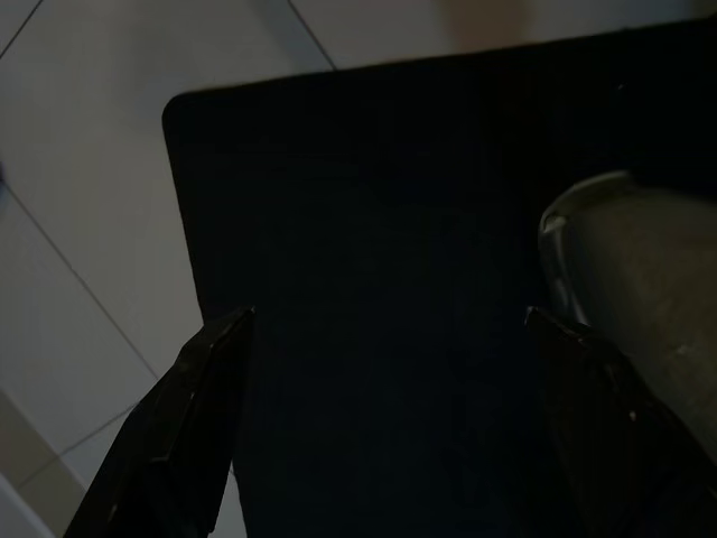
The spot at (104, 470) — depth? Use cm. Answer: around 6.6 centimeters
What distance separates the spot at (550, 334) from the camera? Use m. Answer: around 0.100 meters
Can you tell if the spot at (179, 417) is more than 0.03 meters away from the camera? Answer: yes
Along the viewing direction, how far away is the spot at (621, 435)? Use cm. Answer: around 7.3 centimeters
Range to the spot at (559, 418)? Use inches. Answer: around 3.7 inches
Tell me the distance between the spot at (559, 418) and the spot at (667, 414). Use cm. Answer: around 2.6 centimeters
